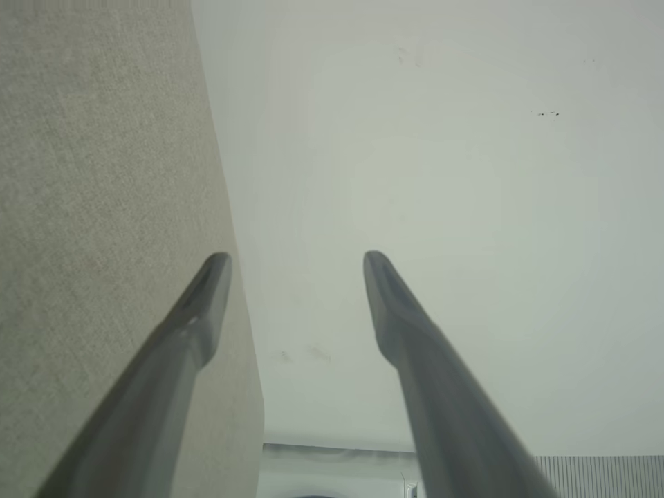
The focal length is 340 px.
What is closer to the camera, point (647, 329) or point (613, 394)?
point (647, 329)

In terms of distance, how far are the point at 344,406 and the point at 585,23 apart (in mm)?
1113

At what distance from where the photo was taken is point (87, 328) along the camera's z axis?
0.167 metres

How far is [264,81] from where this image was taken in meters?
0.541

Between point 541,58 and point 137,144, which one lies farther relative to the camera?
point 541,58

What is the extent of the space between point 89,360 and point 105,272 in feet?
0.156

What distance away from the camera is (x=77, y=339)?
161 mm

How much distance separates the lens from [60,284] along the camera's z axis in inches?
5.86

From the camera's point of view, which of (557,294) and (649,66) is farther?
(557,294)

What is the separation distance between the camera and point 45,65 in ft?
0.442

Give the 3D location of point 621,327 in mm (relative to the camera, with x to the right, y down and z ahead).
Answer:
(741, 201, 890)

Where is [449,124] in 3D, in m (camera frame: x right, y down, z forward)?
(0.204, -0.218, 0.591)

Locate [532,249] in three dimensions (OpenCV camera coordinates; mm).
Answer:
(429, 0, 747)

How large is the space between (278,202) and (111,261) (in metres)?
0.501

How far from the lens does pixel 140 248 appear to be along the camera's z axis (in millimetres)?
211

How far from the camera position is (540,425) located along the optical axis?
3.687 ft

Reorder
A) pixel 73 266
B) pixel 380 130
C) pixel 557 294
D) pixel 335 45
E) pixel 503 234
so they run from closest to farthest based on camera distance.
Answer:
pixel 73 266, pixel 335 45, pixel 380 130, pixel 503 234, pixel 557 294

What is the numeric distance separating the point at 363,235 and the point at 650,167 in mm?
546

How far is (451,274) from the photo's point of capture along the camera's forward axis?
789mm

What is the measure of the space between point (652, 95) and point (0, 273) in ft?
2.753

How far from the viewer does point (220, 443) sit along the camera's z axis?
37.2cm

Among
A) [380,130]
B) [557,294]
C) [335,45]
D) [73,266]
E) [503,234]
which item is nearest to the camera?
[73,266]

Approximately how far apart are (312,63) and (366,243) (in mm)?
367
